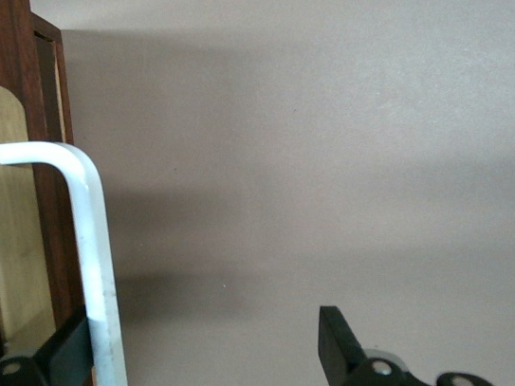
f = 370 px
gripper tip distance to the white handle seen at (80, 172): 8.8 cm
